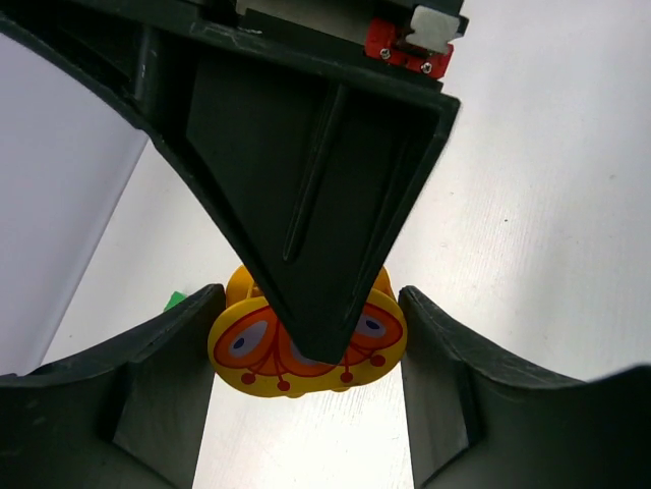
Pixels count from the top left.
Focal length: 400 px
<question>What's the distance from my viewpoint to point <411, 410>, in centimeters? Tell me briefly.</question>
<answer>Point <411, 410> is at a depth of 11.8 centimeters.</answer>
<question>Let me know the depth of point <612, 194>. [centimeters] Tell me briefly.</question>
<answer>The estimated depth of point <612, 194> from the camera is 32.6 centimeters.</answer>
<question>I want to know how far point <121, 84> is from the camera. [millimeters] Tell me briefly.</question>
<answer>The camera sees point <121, 84> at a depth of 76 millimeters.</answer>
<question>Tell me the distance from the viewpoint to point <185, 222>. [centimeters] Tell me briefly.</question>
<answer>The distance from the camera to point <185, 222> is 52.0 centimeters.</answer>
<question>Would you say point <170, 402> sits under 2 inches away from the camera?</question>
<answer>nope</answer>
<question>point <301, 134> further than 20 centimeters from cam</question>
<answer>nope</answer>
